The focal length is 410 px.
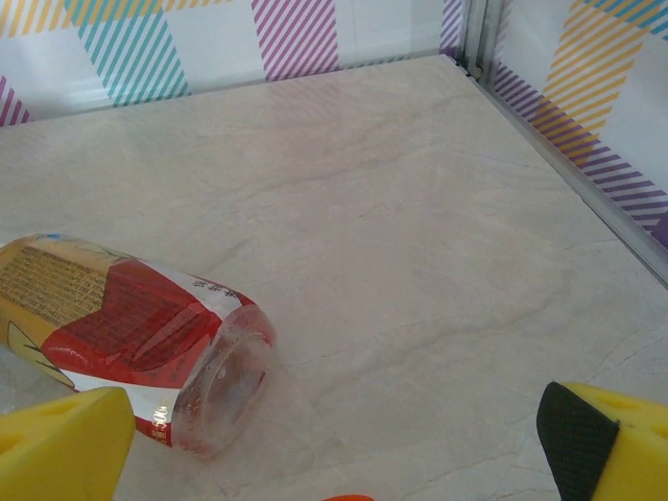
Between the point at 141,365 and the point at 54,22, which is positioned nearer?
the point at 141,365

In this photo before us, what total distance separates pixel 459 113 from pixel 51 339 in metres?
0.357

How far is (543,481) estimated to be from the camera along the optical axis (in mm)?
174

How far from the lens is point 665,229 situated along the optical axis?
1.019ft

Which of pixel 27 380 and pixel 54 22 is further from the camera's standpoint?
pixel 54 22

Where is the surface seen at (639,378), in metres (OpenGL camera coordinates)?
(0.153, -0.062, -0.200)

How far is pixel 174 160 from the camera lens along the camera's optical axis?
36.5 centimetres

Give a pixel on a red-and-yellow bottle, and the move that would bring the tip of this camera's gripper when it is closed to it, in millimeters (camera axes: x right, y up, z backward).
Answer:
[125, 324], offset (-86, 5, -77)

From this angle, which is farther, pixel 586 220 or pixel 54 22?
pixel 54 22

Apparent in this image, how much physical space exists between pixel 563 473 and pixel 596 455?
0.014 meters

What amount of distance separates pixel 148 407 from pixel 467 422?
140mm

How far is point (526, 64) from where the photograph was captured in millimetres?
432

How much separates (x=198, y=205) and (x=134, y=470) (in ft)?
0.622

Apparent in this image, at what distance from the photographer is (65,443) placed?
0.071 metres

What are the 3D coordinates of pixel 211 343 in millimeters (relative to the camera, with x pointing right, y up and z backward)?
(-46, -36, -159)

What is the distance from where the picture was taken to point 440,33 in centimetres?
48.5

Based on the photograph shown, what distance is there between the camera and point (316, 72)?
0.483m

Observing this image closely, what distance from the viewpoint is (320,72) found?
48.5 centimetres
